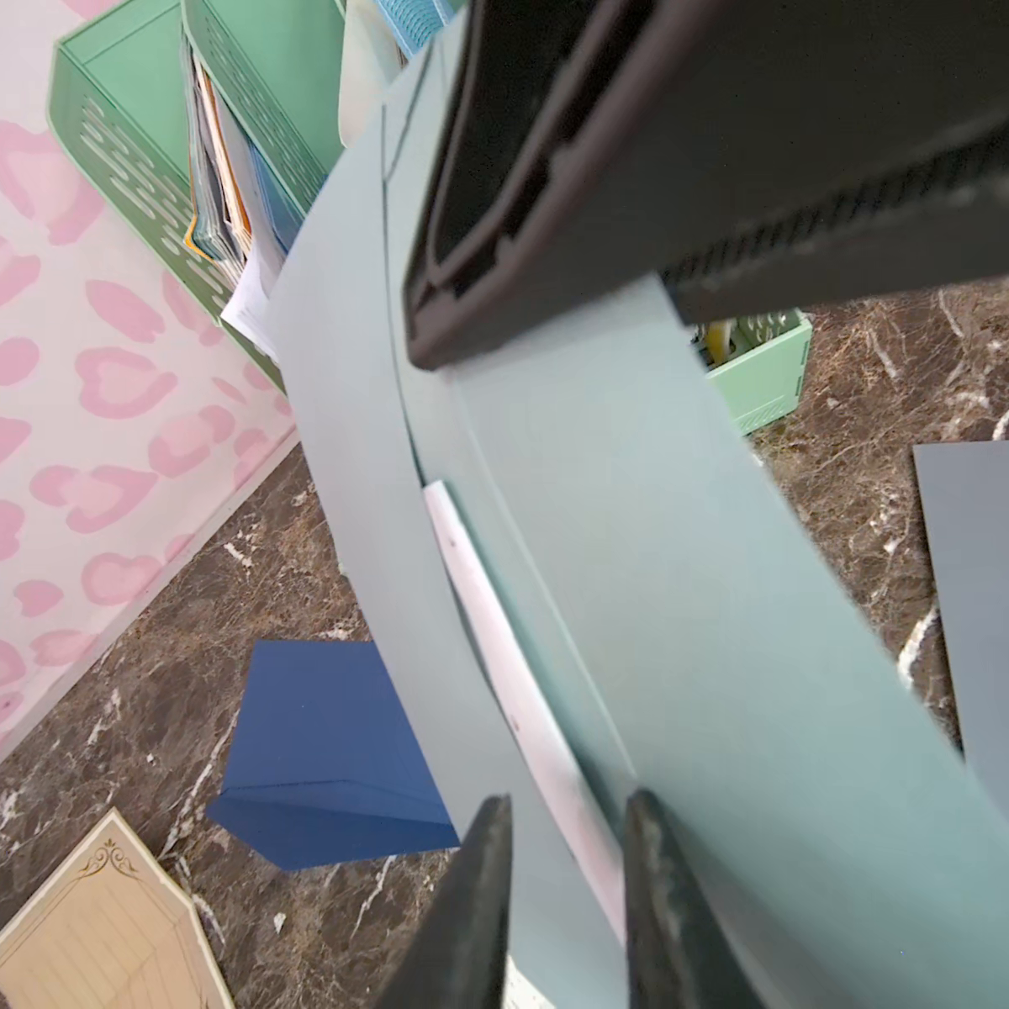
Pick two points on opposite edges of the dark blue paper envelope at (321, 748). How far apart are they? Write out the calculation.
True span: about 15.3 cm
Edges: (306, 642), (337, 862)
Span in the image = sqrt((337 - 306)^2 + (862 - 642)^2) = 222 px
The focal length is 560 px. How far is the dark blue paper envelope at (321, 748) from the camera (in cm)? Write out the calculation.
Distance from the camera = focal length * true span / span in the image = 560 * 15.3 / 222 = 38.6 cm
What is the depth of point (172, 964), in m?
0.39
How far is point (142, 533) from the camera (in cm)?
50.3
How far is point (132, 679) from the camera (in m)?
0.48
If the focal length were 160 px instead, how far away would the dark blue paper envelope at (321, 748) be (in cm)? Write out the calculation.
Distance from the camera = focal length * true span / span in the image = 160 * 15.3 / 222 = 11.0 cm
